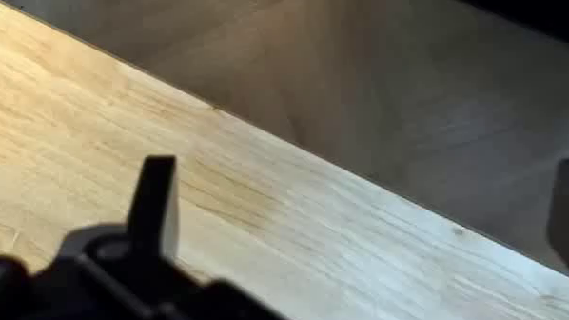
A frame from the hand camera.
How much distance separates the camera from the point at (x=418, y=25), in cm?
127.6 centimeters.
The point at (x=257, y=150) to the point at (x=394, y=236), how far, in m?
0.137 meters.
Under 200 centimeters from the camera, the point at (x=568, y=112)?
Yes.
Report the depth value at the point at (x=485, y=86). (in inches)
49.6 inches.
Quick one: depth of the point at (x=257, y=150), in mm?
615 millimeters.
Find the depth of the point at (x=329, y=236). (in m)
0.610 meters.
